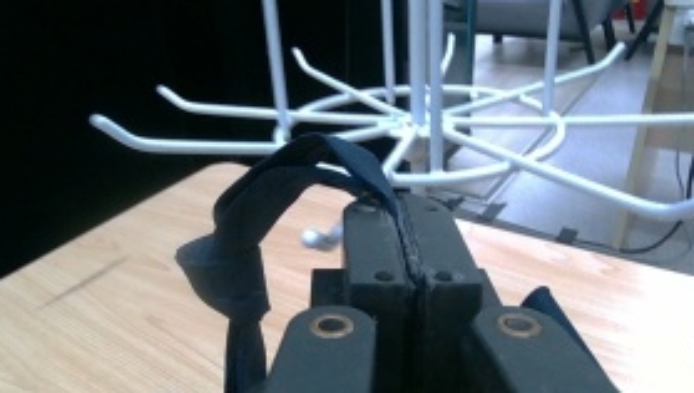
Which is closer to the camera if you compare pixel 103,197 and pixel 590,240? pixel 103,197
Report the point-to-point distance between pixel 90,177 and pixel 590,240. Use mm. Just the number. 1370
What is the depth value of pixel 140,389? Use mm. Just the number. 355
